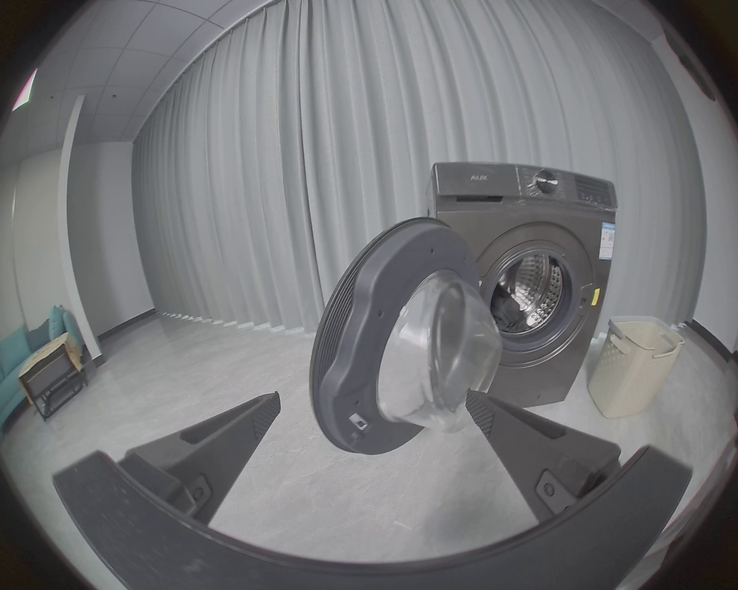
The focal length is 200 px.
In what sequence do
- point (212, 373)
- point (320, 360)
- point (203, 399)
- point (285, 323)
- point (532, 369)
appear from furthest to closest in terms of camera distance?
point (285, 323) > point (212, 373) > point (203, 399) > point (532, 369) > point (320, 360)

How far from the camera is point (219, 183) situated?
1.191 m

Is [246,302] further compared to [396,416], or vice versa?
[246,302]

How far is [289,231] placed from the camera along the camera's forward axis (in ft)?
3.747

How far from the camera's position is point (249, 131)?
38.88 inches

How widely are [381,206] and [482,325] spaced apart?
0.837m

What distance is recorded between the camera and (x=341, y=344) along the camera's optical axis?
0.233 meters

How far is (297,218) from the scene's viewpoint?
112.2 cm

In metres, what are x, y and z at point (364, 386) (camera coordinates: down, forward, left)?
(0.120, 0.246, 0.004)

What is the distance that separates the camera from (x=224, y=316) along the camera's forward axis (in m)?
1.664

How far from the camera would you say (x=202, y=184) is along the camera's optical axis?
123.7 centimetres

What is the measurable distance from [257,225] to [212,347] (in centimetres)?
101.8

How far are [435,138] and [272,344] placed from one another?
1595 mm

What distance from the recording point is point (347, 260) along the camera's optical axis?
3.674 feet

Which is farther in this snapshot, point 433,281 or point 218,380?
point 218,380

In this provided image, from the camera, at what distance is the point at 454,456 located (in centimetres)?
51.4

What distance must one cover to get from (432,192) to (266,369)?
119.6 cm

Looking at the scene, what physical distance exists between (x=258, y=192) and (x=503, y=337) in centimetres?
153.3

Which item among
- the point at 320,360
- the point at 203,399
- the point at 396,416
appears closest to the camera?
the point at 320,360

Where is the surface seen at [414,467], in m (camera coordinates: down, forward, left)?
(0.553, 0.506, -0.149)

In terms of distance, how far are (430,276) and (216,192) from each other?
5.766 ft

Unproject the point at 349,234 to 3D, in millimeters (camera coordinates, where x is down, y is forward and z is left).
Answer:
(-331, 1073, 101)
